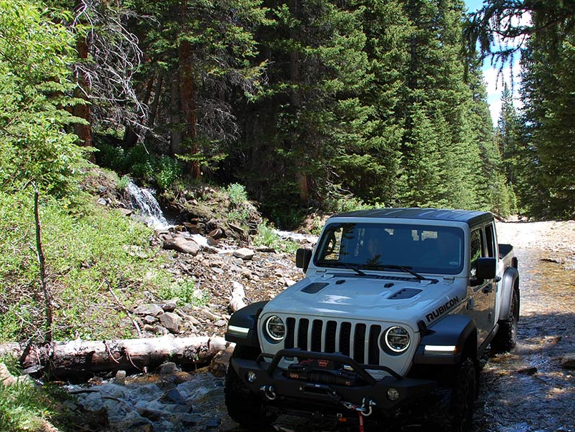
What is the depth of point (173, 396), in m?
6.941
